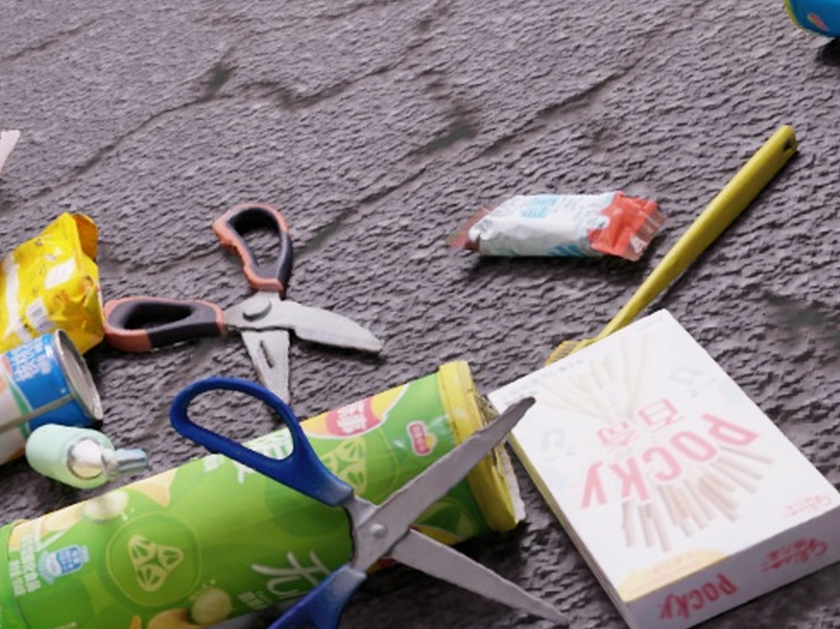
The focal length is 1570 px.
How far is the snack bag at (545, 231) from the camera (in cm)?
77.0
